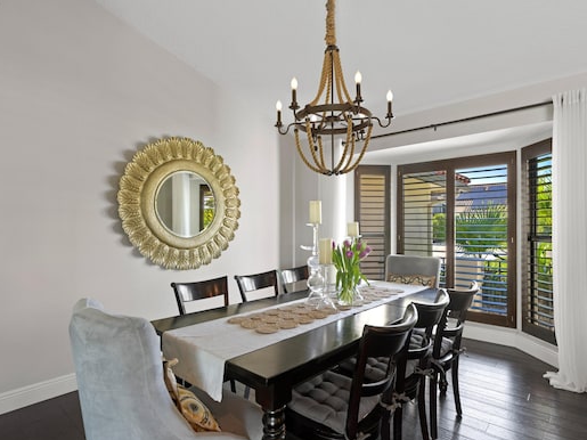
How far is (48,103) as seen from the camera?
2705 millimetres

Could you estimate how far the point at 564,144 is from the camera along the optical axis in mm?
2781

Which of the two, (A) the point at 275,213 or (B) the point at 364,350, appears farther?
(A) the point at 275,213

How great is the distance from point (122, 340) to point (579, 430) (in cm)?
268

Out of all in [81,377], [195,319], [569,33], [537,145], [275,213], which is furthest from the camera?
[275,213]

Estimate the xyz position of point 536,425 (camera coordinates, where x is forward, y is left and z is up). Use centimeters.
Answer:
(216, -153, -130)

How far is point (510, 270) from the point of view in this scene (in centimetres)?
370

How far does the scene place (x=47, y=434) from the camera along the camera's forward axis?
2178 mm

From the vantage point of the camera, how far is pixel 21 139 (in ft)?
8.46

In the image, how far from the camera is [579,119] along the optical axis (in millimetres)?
2714

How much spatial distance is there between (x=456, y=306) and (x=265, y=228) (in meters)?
2.59

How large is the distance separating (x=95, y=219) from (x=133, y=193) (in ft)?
1.20

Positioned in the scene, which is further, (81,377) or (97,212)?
(97,212)

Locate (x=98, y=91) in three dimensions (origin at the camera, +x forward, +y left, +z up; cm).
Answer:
(296, 160, 105)

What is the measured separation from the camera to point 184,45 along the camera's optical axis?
10.8 ft

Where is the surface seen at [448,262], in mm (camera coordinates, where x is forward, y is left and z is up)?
(4091, -1832, -505)

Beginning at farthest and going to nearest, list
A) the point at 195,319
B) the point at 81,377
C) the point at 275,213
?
1. the point at 275,213
2. the point at 195,319
3. the point at 81,377

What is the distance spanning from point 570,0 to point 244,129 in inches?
118

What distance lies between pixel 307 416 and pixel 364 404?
0.87 ft

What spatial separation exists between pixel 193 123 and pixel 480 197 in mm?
3223

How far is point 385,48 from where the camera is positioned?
2910 mm

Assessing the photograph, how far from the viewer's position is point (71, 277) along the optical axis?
279cm
